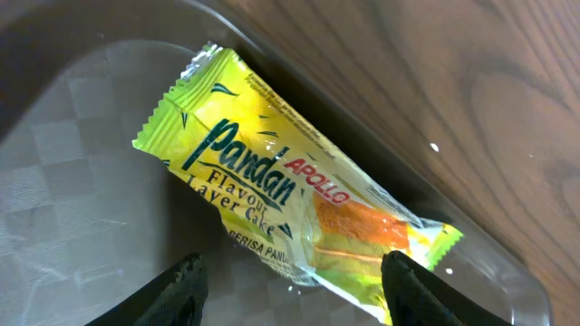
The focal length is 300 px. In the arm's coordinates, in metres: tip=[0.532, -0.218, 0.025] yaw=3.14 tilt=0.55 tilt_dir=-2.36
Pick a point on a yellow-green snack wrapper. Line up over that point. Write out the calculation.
Yellow-green snack wrapper: pixel (309, 212)
Going straight down, the gripper lands at: (270, 248)
Error right in the picture ≈ 0.018 m
Error up in the picture ≈ 0.012 m
Picture right, in the arm's axes = (cos(yaw), sin(yaw)) = (cos(3.14), sin(3.14)) = (-1.000, 0.002)
Picture up, in the arm's axes = (-sin(yaw), cos(yaw)) = (-0.002, -1.000)
Move = error right × picture right + error up × picture up = 0.018 × (-1.000, 0.002) + 0.012 × (-0.002, -1.000) = (-0.018, -0.012) m
New position = tip + move = (0.532, -0.218) + (-0.018, -0.012) = (0.514, -0.230) m
Distance to move = √((-0.018)² + (-0.012)²) = 0.022 m
Lined up already (within 0.02 m)? 0.022 ≥ 0.02, so no
